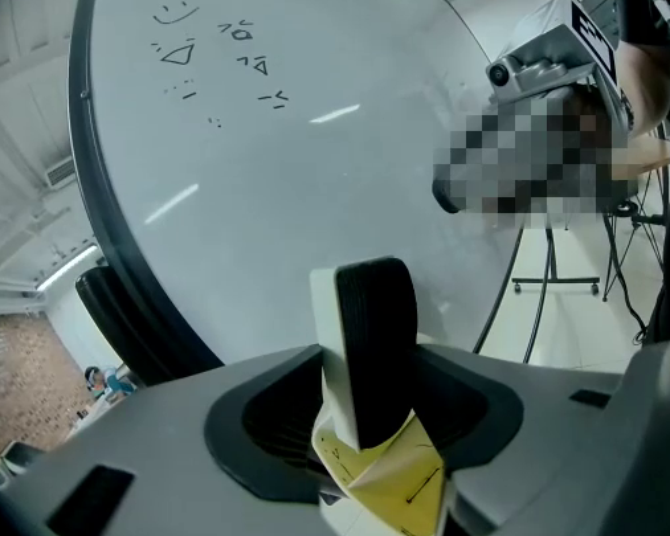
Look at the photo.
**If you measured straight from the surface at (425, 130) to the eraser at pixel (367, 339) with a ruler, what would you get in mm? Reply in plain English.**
Roughly 233 millimeters in a straight line.

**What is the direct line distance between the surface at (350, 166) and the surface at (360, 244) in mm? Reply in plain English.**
Roughly 62 millimeters.

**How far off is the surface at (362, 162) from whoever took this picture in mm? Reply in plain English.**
147 millimeters, roughly.

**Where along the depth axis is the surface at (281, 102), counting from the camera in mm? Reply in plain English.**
The depth is 115 millimeters.

